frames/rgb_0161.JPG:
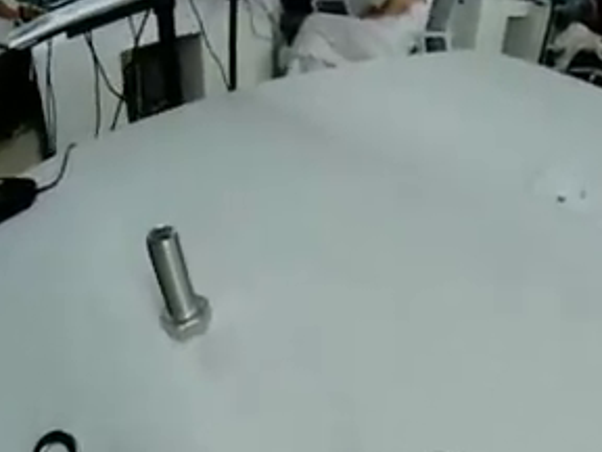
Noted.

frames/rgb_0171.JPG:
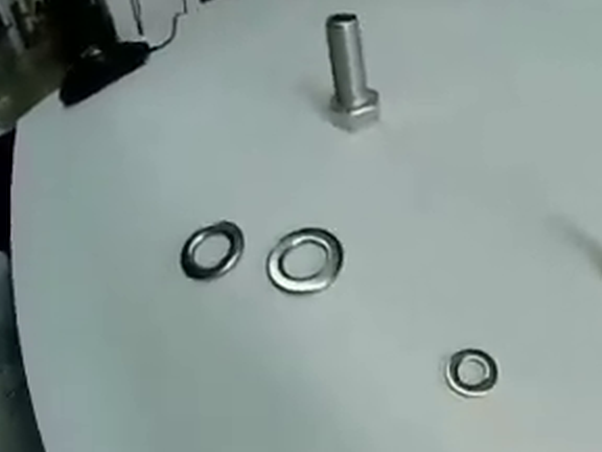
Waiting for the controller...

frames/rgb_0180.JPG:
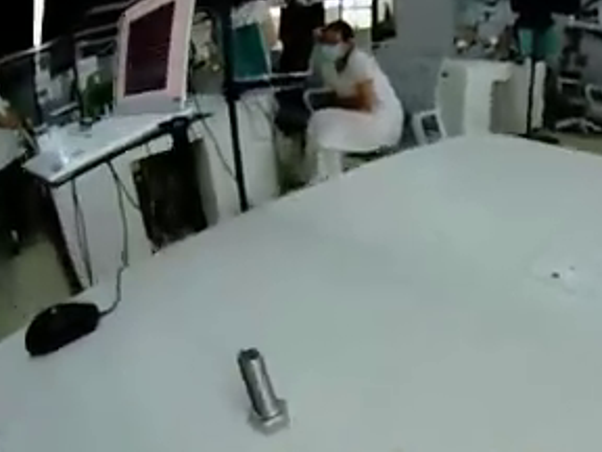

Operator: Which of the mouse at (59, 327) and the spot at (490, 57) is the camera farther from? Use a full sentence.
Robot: Of the mouse at (59, 327) and the spot at (490, 57), the one sitting further away is the spot at (490, 57).
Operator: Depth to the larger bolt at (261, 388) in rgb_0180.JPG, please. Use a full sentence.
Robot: Along the camera's viewing axis, the larger bolt at (261, 388) in rgb_0180.JPG is 30.8 centimeters out.
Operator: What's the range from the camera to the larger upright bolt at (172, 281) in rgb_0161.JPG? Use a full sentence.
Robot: The camera is separated from the larger upright bolt at (172, 281) in rgb_0161.JPG by 24.4 centimeters.
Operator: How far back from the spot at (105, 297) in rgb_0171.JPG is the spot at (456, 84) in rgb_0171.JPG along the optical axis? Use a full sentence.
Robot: The distance from the camera to the spot at (456, 84) in rgb_0171.JPG minus the distance to the spot at (105, 297) in rgb_0171.JPG comes out to 5.0 centimeters.
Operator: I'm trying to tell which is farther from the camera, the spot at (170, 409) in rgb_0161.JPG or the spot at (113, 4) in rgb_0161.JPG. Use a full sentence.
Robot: Given the spot at (170, 409) in rgb_0161.JPG and the spot at (113, 4) in rgb_0161.JPG, the farther one from the lens is the spot at (113, 4) in rgb_0161.JPG.
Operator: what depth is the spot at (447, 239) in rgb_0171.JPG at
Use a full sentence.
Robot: The depth at the spot at (447, 239) in rgb_0171.JPG is 19.2 centimeters.
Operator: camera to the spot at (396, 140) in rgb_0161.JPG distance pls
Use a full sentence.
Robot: The camera sees the spot at (396, 140) in rgb_0161.JPG at a depth of 47.8 centimeters.
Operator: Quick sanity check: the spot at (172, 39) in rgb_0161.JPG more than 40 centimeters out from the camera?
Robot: Yes
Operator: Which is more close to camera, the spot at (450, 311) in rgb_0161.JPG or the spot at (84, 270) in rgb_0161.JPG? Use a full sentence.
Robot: Of the spot at (450, 311) in rgb_0161.JPG and the spot at (84, 270) in rgb_0161.JPG, the camera is closer to the spot at (450, 311) in rgb_0161.JPG.
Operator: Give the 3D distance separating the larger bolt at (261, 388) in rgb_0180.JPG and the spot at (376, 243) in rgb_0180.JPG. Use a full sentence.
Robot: From the larger bolt at (261, 388) in rgb_0180.JPG to the spot at (376, 243) in rgb_0180.JPG it is 30.9 centimeters.
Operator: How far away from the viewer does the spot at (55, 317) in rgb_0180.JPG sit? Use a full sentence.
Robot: The spot at (55, 317) in rgb_0180.JPG has a depth from the camera of 49.5 centimeters.
